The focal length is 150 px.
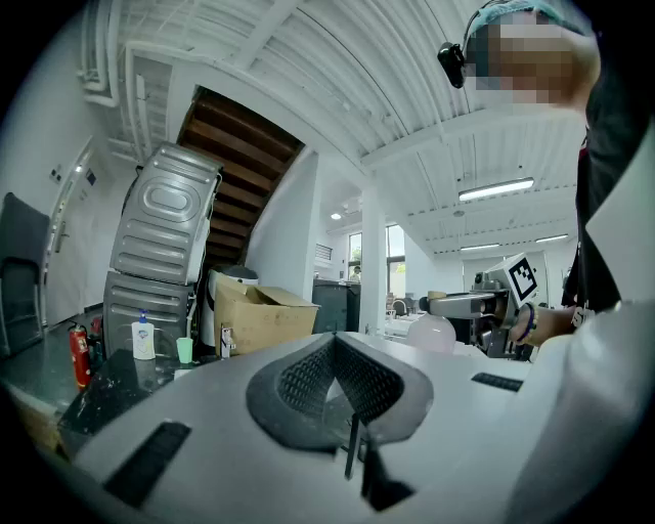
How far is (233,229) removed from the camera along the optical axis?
2.077 metres

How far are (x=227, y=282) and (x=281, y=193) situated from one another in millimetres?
1462

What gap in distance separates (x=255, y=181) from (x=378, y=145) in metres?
1.599

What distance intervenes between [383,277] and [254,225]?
194.8cm

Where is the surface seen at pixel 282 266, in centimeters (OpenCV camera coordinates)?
(-46.9, 6.5, 154.2)

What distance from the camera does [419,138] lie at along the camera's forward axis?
128.7cm

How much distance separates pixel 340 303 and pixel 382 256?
29.93 inches

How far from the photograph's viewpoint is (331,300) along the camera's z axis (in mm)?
1586

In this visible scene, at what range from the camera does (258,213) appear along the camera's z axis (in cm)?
203.2

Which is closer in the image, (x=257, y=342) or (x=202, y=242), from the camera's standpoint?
(x=257, y=342)

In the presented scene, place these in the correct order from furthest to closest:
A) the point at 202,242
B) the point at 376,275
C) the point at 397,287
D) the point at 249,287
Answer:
1. the point at 397,287
2. the point at 376,275
3. the point at 249,287
4. the point at 202,242

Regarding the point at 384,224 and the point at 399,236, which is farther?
the point at 399,236

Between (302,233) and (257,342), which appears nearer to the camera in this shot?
(257,342)

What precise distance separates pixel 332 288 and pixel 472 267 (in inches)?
252.84

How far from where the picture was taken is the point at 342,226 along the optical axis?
4348 millimetres

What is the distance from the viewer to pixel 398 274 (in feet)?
20.133

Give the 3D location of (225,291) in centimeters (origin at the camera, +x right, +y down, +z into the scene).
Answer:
(-64.2, 19.3, 84.9)

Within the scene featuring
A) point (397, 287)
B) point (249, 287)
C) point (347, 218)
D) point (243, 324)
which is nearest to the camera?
point (243, 324)

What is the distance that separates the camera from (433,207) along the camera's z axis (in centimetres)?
276.1

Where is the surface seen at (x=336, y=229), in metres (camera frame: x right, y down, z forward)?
(0.214, -0.894, 4.452)

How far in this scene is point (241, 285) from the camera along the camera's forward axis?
1146 millimetres

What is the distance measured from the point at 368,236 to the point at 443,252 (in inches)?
215.10

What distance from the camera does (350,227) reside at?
431.2 cm
